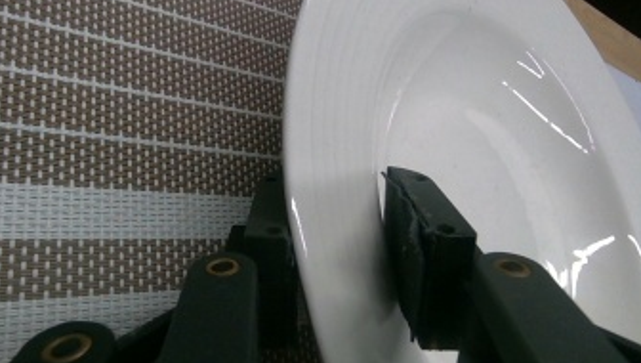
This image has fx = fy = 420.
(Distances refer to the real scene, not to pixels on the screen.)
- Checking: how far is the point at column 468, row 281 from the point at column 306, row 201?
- As the crow flies, the point at column 468, row 281 to the point at column 306, row 201 is 3.3 centimetres.
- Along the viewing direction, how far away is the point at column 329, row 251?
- The range from the camera to the point at column 329, row 251 is 7.7 centimetres.
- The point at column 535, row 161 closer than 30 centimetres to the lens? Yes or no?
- yes
